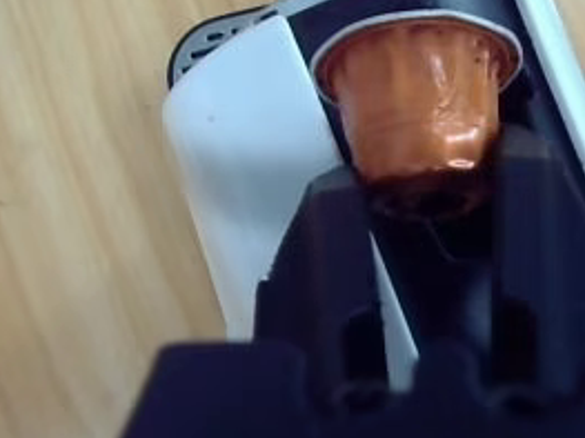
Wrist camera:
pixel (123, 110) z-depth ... 340 millimeters
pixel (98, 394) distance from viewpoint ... 325 millimeters
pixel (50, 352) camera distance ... 325 millimeters
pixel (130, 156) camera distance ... 338 millimeters
